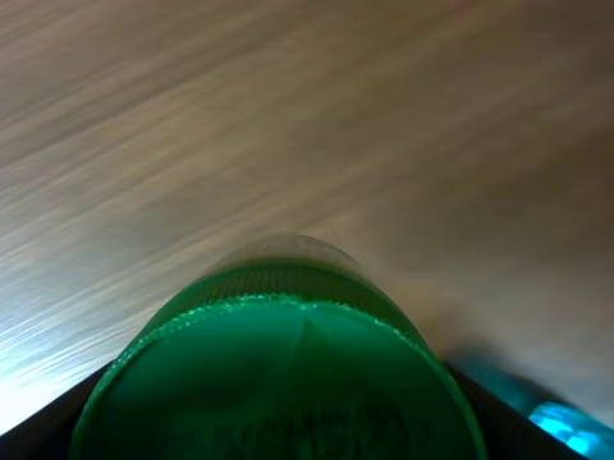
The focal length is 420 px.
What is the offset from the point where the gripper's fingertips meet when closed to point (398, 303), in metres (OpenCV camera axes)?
(0.062, 0.011, 0.164)

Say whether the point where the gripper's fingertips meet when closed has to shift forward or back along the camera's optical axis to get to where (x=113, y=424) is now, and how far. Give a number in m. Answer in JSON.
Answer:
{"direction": "back", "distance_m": 0.027}

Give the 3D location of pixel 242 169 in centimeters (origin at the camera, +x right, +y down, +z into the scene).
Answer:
(-4.1, -3.9, 26.2)

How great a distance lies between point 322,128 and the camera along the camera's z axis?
26.5cm

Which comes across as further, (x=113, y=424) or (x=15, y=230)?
(x=15, y=230)

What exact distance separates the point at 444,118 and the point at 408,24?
65 millimetres

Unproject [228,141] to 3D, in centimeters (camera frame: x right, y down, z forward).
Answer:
(-5.1, -5.7, 26.3)

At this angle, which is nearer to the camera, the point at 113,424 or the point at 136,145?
the point at 113,424

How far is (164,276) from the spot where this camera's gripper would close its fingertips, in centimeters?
18.2

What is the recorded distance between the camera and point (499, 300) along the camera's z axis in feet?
0.855

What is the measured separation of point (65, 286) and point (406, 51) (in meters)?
0.265

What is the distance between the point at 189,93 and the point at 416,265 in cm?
18.0

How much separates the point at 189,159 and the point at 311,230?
0.090 m

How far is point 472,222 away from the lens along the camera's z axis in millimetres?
263

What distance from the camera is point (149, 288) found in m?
0.255

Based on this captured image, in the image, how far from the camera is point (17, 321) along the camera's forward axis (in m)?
0.252

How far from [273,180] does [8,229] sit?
0.175 meters

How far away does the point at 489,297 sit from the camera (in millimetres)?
261

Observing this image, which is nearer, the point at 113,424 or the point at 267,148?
the point at 113,424

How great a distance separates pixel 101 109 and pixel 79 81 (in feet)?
0.081

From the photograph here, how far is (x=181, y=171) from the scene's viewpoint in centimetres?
26.1

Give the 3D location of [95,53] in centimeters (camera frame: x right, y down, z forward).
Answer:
(-14.0, -11.7, 26.4)

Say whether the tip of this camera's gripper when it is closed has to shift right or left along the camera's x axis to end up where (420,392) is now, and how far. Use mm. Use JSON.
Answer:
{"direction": "right", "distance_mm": 25}

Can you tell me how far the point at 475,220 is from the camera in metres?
0.263

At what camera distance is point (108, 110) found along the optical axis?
26.2 cm
